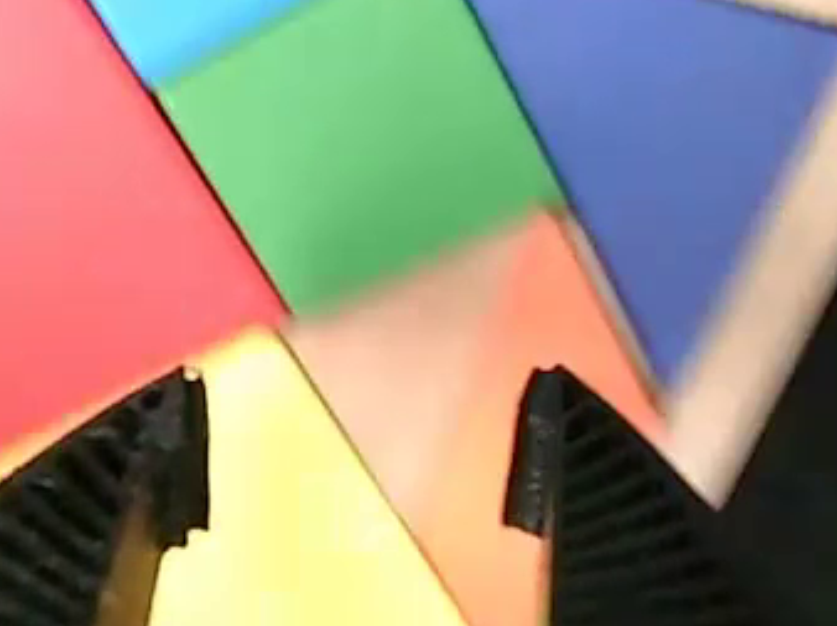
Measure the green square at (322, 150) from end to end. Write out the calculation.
Real size ≈ 3.8 cm
Edge pixels: (223, 200), (495, 64)
Apparent size = √((495 - 223)² + (200 - 64)²) = 304 px
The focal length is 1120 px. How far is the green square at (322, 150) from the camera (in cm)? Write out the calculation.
Distance = focal length · real size / apparent size = 1120 · 3.8 / 304 = 14.0 cm
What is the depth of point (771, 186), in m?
0.139
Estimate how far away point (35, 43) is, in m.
0.137
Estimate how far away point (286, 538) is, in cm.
16.2
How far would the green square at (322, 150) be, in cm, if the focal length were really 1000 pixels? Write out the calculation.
Distance = focal length · real size / apparent size = 1000 · 3.8 / 304 = 12.5 cm
